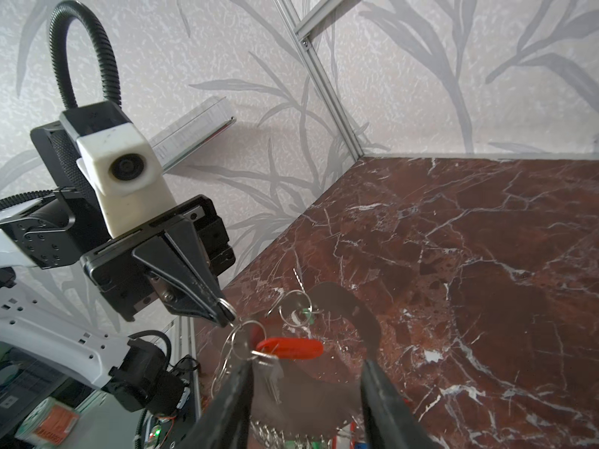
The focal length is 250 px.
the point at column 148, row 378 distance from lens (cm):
43.5
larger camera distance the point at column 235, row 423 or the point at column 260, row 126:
point at column 260, row 126
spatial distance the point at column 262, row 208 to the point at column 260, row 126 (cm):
24.0
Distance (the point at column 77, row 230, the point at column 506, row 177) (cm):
61.4
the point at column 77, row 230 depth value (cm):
24.6
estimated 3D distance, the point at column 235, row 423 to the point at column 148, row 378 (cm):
47.7
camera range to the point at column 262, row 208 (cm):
83.4
